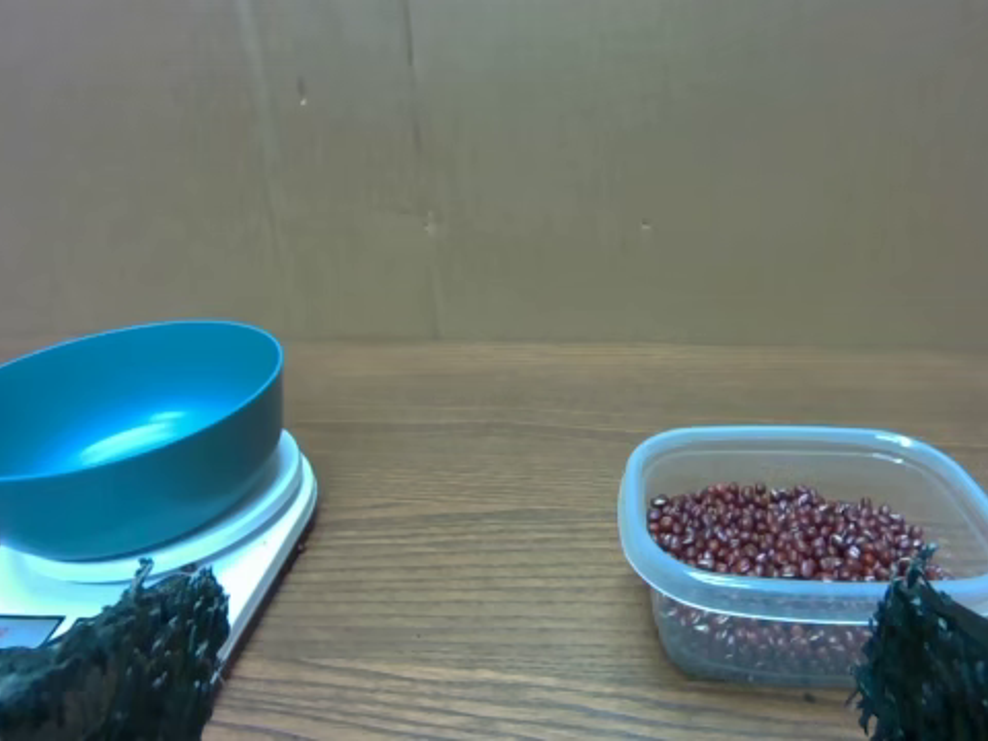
Which way should the camera pan to push the white scale at pixel column 21, row 595 out of the frame as quickly as possible: left or right?
[A] left
[B] right
[B] right

Is a rightward sweep from the image centre the one that risks meeting the white scale at pixel column 21, row 595?
[A] yes
[B] no
[B] no

